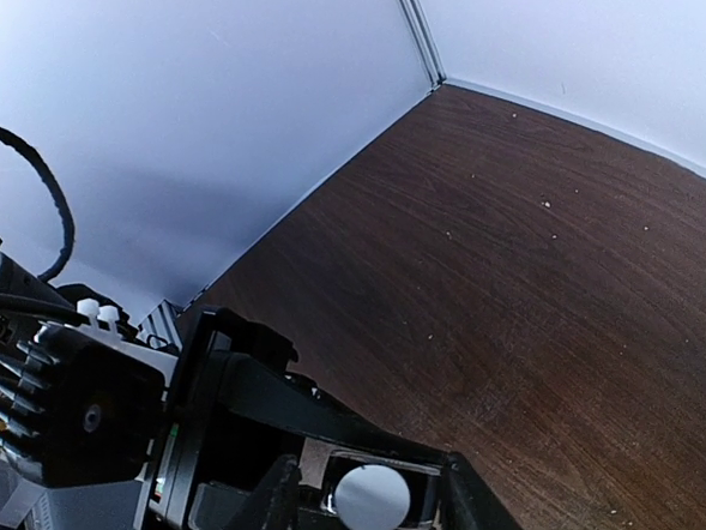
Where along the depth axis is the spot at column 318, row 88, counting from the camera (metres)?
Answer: about 0.680 metres
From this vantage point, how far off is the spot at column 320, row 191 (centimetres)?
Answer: about 70.9 centimetres
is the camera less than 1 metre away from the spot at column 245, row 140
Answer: yes
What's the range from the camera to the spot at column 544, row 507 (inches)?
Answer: about 12.0 inches
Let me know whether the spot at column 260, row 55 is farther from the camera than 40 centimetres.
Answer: yes
